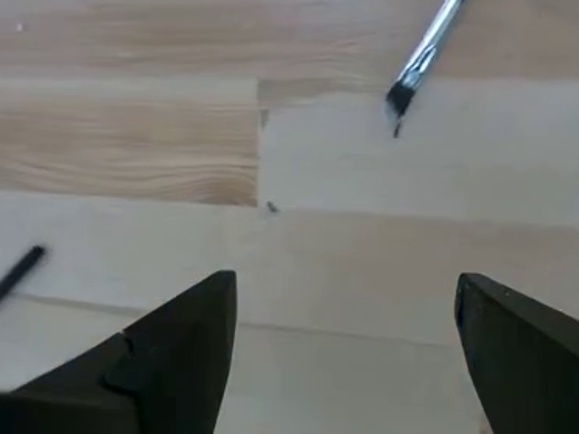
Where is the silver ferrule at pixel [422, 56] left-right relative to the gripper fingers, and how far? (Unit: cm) 2.6 cm to the right, approximately.
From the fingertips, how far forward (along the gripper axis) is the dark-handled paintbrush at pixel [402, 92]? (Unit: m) 0.065 m.
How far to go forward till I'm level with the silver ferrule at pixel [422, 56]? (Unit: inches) Estimated 2.6 in.
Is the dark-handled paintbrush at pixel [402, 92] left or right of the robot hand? Should be right.
